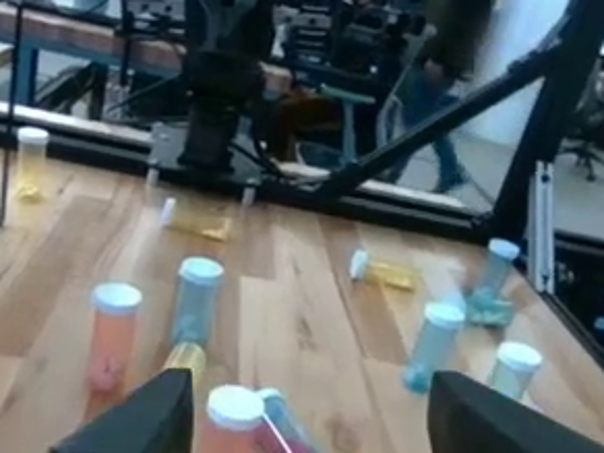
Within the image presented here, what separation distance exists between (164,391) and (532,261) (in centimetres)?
68.9

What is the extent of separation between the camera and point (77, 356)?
400 millimetres

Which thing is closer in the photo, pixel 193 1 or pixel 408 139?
pixel 193 1

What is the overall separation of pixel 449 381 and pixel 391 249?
616mm

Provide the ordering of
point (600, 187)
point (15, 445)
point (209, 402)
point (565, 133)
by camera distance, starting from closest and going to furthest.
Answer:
point (209, 402)
point (15, 445)
point (565, 133)
point (600, 187)

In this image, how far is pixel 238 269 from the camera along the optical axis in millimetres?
572

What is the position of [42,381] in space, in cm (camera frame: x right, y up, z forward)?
(-14.9, -8.9, 37.1)

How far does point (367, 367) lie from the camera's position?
477 mm

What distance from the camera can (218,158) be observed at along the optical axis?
28.88 inches

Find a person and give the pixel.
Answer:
(456, 13)

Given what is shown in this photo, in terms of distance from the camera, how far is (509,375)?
0.417 meters

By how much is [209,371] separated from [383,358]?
0.141 meters

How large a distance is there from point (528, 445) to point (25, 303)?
424 mm

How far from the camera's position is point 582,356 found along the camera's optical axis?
0.581m

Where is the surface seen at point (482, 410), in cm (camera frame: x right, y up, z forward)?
(2.4, -2.5, 8.9)

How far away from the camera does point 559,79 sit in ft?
2.386

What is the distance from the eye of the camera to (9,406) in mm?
345

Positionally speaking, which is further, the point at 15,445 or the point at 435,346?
the point at 435,346
